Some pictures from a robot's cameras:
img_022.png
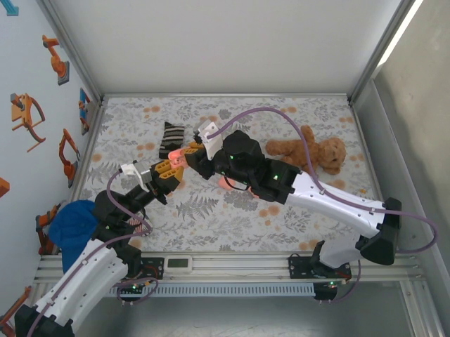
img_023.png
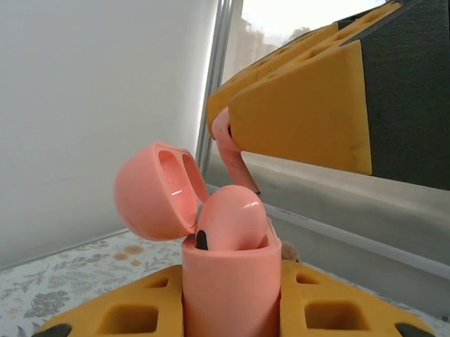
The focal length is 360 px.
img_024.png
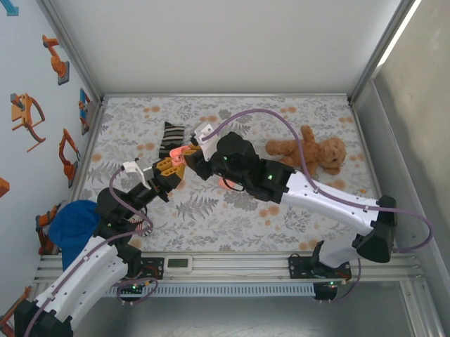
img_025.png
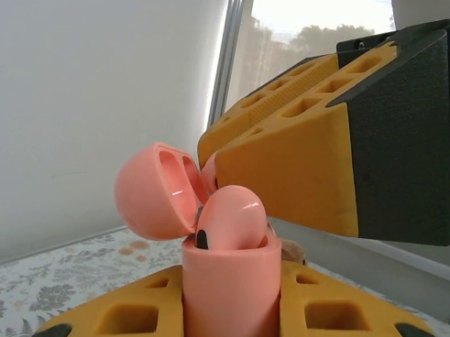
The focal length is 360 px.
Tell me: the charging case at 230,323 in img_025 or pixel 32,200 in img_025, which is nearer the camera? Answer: The charging case at 230,323 in img_025.
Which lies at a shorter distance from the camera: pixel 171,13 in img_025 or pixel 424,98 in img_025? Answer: Pixel 424,98 in img_025 sits closer.
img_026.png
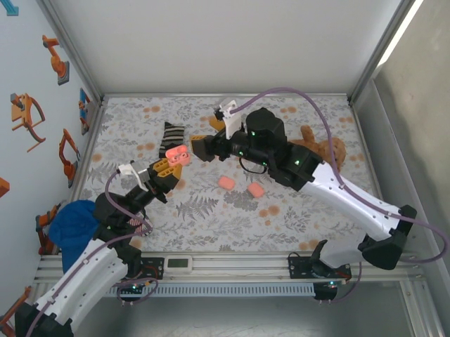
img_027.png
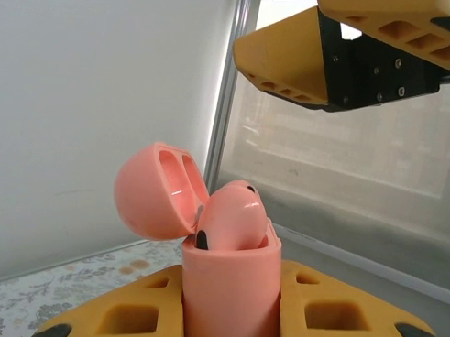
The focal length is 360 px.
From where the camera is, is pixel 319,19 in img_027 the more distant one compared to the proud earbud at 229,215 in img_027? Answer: Yes.
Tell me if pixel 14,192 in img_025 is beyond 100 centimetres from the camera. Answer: No.
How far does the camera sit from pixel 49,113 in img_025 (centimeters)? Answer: Around 65.9 centimetres.
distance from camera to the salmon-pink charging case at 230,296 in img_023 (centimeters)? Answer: I'd say 6.8 centimetres.
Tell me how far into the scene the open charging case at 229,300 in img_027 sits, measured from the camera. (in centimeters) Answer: Roughly 6.9 centimetres.
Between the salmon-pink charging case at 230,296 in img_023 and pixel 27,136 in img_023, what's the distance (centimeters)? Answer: Around 68.9 centimetres.
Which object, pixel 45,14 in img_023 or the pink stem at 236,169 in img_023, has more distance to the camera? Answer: Pixel 45,14 in img_023 is deeper.
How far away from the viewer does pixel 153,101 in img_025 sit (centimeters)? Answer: Estimated at 85.0 centimetres.
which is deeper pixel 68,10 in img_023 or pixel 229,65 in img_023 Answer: That's pixel 229,65 in img_023.
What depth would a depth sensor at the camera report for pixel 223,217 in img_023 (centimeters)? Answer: Close to 7.5 centimetres.
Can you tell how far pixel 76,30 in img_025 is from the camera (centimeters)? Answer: About 65.1 centimetres from the camera.
